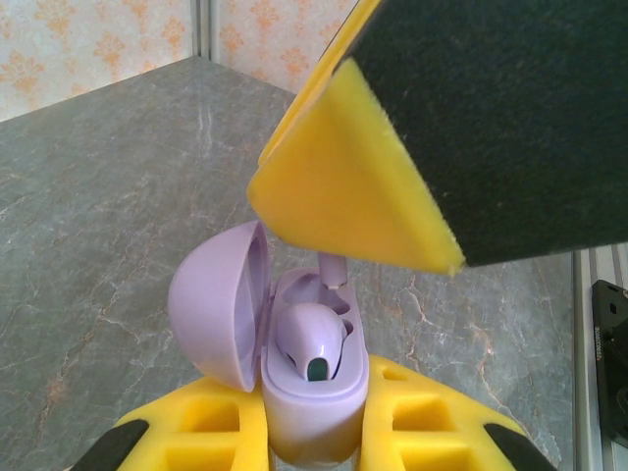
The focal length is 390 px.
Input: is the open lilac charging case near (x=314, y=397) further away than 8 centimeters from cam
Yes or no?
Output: No
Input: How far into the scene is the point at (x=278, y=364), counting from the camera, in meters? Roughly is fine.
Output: It's about 0.07 meters away.
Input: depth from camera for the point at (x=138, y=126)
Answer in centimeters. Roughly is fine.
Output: Approximately 53 centimeters.
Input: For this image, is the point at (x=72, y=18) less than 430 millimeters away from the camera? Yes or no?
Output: No
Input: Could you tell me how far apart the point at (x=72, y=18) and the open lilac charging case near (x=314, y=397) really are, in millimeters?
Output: That's roughly 666 millimeters.
